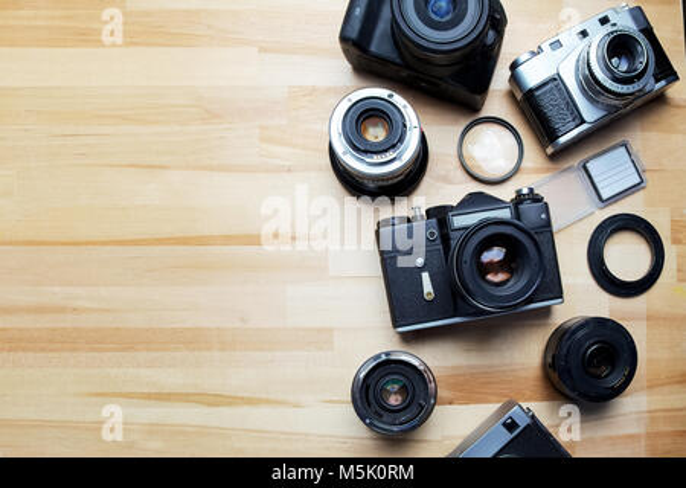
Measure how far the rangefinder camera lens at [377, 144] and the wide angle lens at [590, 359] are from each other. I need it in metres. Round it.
0.22 metres

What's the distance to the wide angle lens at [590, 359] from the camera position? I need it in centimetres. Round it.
81 centimetres

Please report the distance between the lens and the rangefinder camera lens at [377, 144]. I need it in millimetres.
793 millimetres

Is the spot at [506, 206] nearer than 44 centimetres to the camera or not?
nope

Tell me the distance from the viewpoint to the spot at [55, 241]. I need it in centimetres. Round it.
85 centimetres

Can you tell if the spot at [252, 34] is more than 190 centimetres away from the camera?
nope

